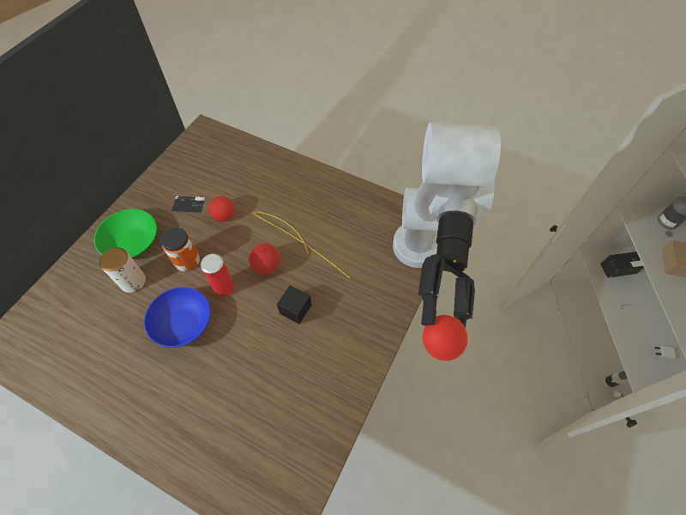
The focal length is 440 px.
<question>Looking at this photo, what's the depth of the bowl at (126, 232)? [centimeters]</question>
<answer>123.4 centimeters</answer>
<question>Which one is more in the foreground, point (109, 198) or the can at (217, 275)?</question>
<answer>the can at (217, 275)</answer>
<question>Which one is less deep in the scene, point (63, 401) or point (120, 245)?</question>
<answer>point (63, 401)</answer>
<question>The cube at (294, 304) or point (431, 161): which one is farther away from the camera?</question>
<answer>the cube at (294, 304)</answer>
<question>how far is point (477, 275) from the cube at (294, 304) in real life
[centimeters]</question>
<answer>123.8 centimeters</answer>
